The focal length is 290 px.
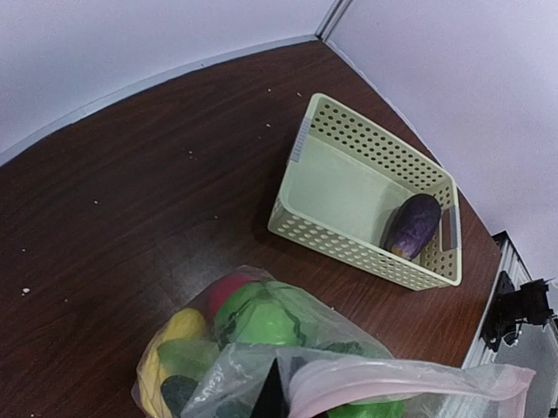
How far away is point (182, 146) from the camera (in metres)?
0.38

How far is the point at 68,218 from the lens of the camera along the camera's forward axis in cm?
28.5

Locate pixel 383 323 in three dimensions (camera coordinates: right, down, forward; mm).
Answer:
(140, 153, 391)

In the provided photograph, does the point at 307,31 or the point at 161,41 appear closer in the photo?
the point at 161,41

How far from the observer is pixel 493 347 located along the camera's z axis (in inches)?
17.84

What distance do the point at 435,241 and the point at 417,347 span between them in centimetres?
17.5

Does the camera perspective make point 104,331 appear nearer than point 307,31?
Yes

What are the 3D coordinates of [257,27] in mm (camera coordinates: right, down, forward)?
(-57, -381, 500)

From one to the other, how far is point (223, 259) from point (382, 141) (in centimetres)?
30.3

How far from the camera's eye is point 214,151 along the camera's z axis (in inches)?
15.60

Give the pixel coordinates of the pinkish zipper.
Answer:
(410,382)

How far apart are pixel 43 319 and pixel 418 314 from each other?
51.7cm

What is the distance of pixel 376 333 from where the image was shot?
1.246ft

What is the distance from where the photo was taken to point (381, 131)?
429 millimetres

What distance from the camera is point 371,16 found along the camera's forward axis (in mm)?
563

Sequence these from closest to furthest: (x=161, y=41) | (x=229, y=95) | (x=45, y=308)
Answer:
(x=45, y=308)
(x=161, y=41)
(x=229, y=95)

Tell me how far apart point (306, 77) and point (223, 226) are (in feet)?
1.19

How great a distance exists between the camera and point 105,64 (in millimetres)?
327
